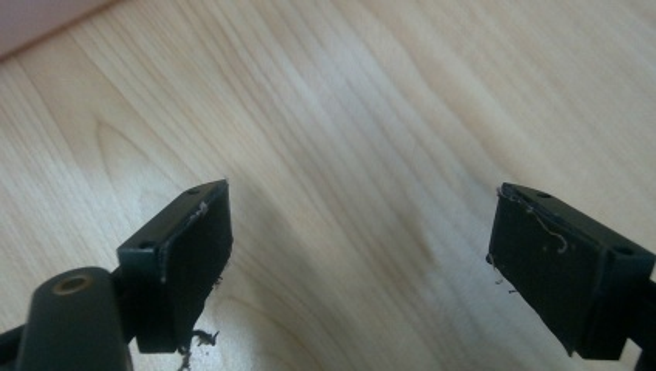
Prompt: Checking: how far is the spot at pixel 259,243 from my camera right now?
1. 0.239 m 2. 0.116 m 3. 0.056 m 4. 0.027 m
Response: 2

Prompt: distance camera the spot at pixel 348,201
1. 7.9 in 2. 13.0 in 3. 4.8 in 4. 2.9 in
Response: 3

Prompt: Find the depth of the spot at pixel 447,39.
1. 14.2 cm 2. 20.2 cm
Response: 1

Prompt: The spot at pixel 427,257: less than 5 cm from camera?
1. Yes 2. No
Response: 2

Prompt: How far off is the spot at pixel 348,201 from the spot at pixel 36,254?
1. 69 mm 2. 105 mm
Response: 2

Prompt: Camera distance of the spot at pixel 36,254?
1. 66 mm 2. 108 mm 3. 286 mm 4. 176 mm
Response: 2

